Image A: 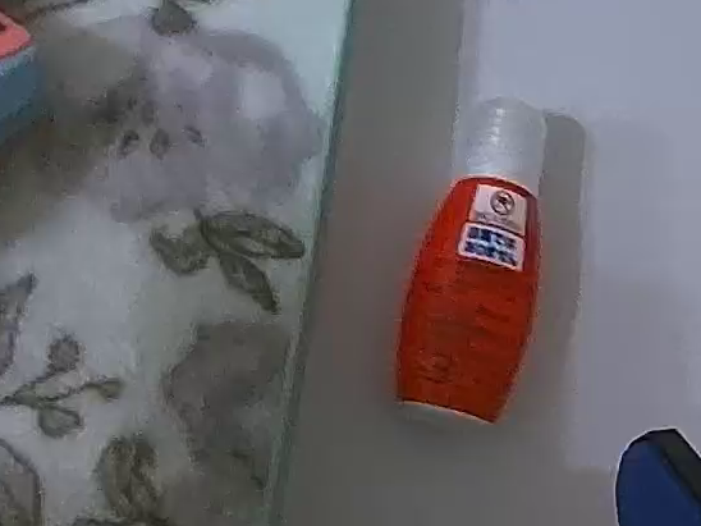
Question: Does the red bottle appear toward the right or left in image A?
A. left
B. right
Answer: B

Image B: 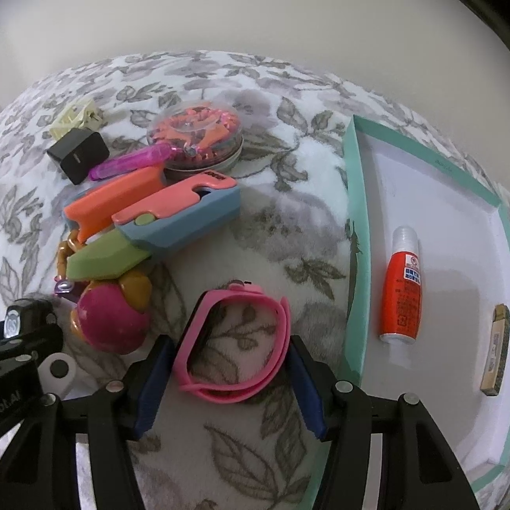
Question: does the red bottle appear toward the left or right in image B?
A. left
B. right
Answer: B

